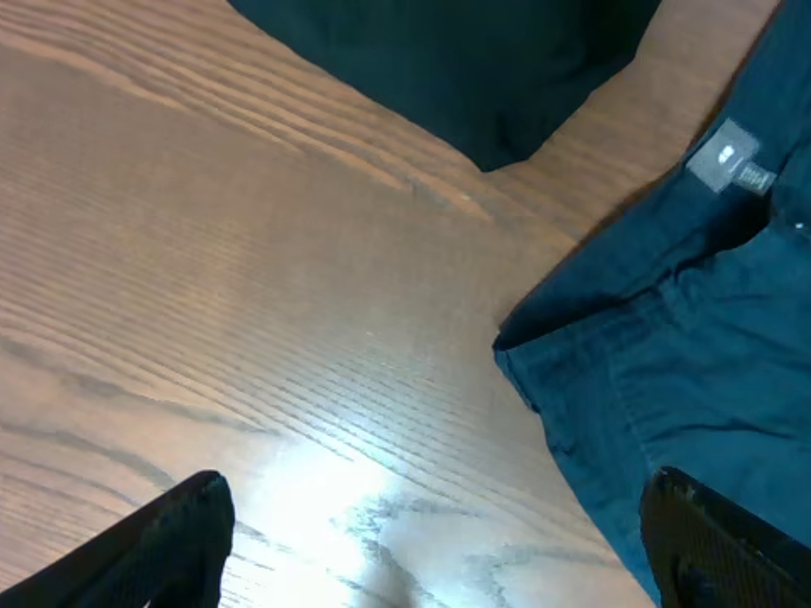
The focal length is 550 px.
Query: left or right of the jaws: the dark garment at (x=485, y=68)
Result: Right.
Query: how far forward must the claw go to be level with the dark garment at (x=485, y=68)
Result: 11.4 in.
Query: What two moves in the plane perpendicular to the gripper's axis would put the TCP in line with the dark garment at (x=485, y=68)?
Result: 1.1 in to the right / 2.2 in up.
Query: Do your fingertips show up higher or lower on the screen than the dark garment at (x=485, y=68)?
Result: Lower.
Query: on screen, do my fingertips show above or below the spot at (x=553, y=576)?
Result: Above.
